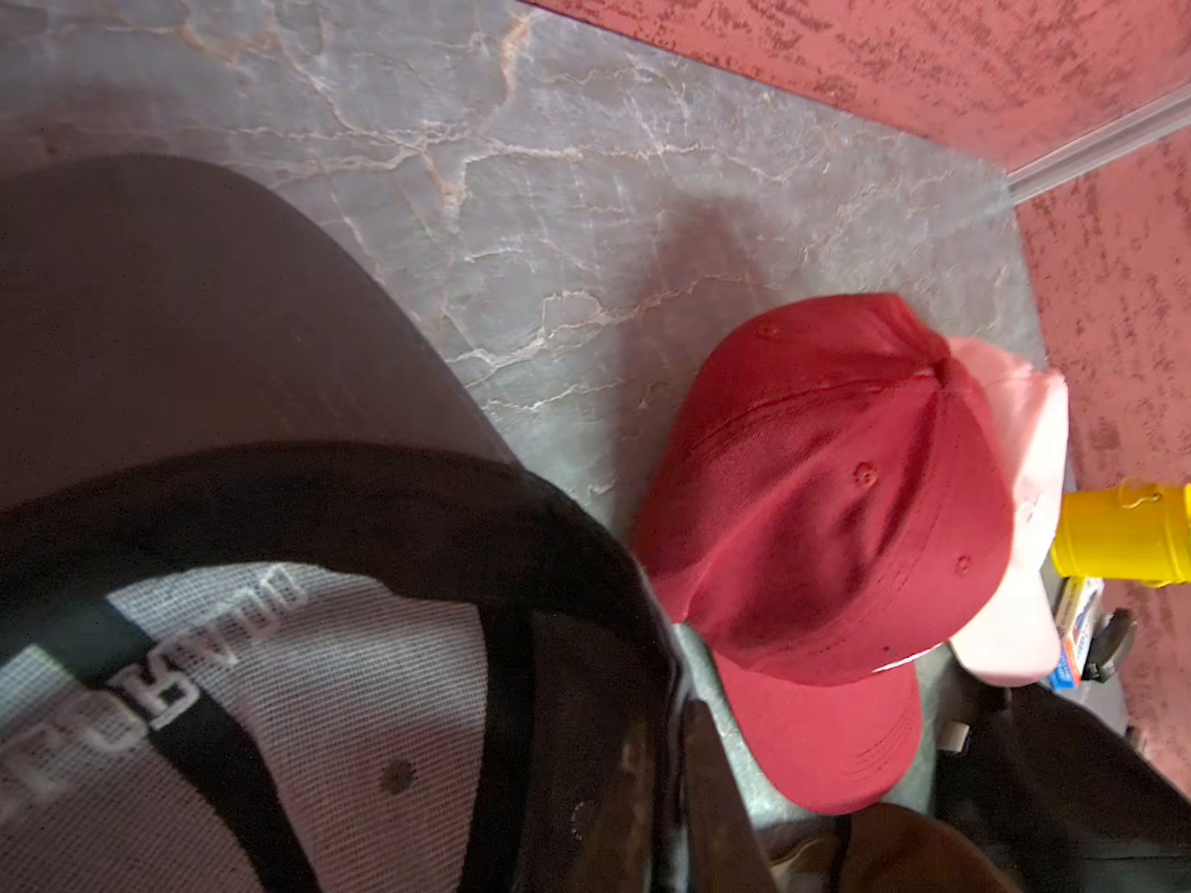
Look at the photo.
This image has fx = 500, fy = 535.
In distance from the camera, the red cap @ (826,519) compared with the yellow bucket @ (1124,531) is closer.
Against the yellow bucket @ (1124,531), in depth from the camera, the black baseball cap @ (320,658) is closer.
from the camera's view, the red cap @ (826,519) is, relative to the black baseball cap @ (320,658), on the right.
